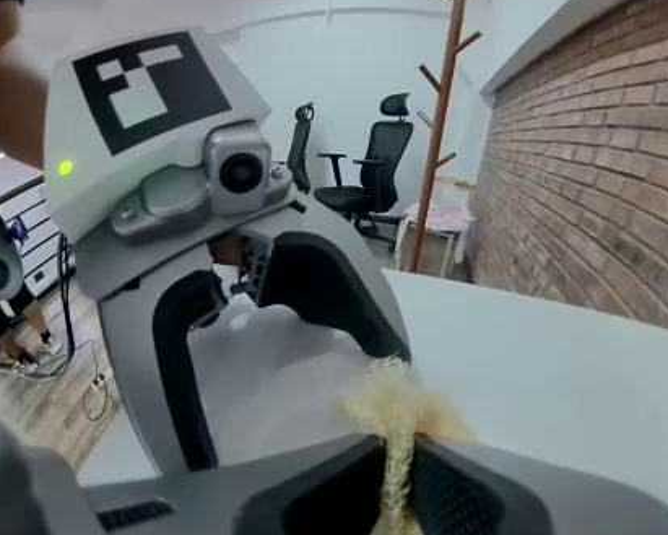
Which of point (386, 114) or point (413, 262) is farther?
point (386, 114)

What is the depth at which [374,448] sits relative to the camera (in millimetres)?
77

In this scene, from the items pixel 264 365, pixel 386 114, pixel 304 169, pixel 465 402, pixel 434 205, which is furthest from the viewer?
pixel 304 169

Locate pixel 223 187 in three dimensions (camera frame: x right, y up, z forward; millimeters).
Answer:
(-45, 32, 100)

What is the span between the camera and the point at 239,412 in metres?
0.123

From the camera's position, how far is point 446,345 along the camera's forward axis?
158 millimetres

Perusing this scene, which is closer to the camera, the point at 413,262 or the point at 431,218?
the point at 413,262

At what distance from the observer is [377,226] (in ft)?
8.013

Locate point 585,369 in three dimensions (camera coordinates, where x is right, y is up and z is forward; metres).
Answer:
(0.197, -0.075, 0.117)

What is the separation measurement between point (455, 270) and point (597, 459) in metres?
1.875

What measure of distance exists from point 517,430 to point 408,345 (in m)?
0.085

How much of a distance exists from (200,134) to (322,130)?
270.6 cm

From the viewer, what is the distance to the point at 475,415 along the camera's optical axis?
10.7cm

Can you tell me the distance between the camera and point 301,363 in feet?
0.491

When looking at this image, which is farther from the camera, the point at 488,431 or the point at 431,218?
the point at 431,218

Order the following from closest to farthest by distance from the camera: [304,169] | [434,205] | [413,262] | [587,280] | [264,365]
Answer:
1. [264,365]
2. [587,280]
3. [413,262]
4. [434,205]
5. [304,169]

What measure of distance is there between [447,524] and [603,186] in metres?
0.753

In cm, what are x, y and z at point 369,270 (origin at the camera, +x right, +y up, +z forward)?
(1.8, -0.1, 12.5)

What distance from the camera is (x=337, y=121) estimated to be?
92.71 inches

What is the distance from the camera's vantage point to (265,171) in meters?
0.105

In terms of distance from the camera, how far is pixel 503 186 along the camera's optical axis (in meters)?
1.197

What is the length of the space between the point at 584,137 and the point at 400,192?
1889 mm
